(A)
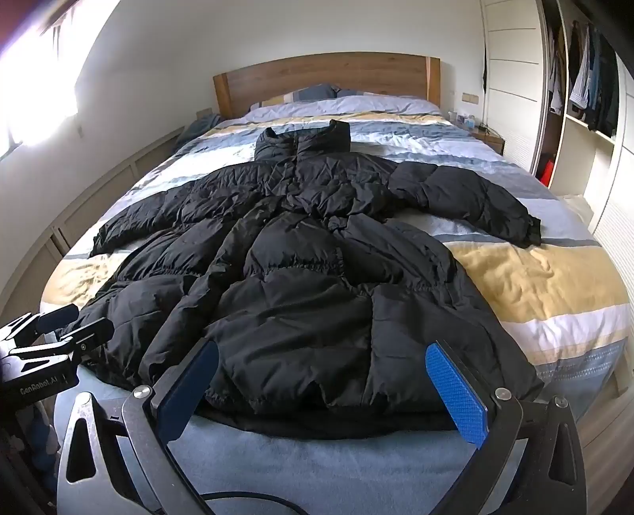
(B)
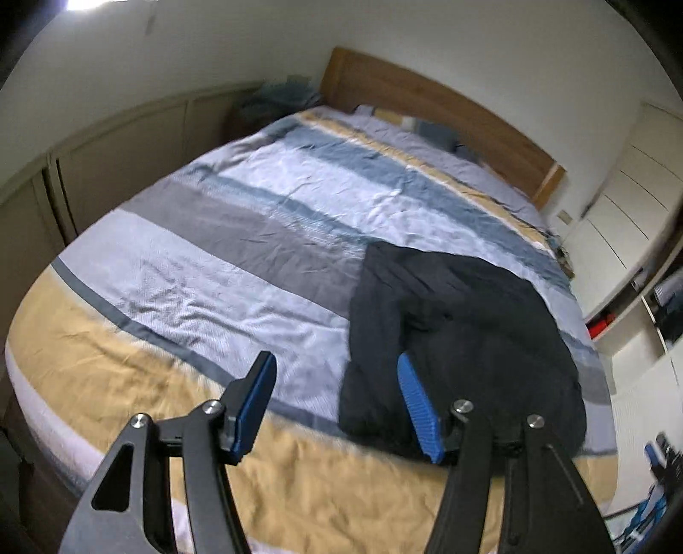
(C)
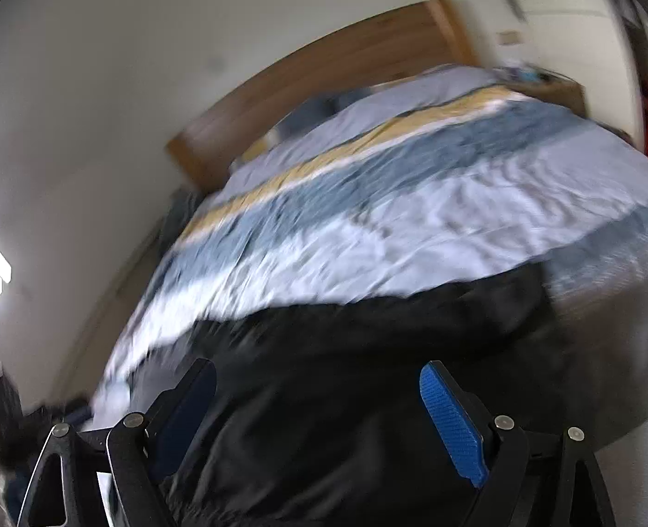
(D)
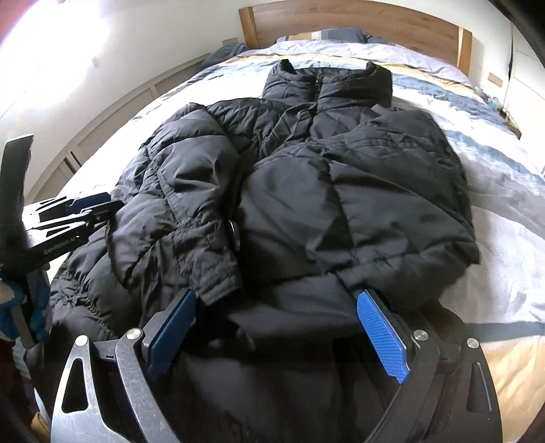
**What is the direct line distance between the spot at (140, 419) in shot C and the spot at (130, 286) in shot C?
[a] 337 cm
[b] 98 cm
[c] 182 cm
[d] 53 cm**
c

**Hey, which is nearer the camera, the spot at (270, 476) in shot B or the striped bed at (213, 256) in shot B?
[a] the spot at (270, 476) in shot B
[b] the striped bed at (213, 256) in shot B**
a

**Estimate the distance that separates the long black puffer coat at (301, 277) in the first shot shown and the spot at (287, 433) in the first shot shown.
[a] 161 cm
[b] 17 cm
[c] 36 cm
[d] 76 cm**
b

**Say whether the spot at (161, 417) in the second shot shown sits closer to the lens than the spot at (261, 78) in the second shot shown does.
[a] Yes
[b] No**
a

